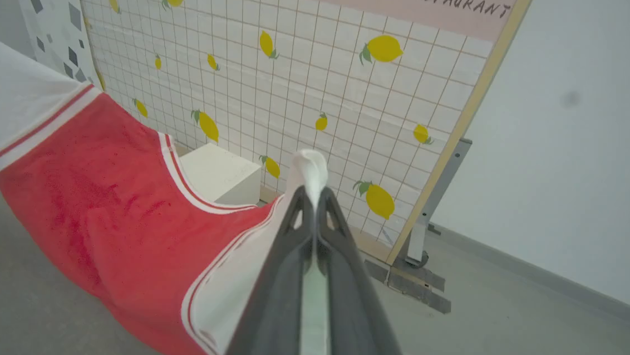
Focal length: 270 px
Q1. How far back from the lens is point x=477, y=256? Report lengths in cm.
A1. 89.3 centimeters, roughly.

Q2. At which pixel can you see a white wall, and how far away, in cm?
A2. x=587, y=164, 64.4 centimeters

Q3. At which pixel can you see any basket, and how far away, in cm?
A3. I can't spot any basket.

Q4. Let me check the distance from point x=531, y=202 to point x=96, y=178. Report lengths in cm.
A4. About 93.1 centimeters, straight-line.

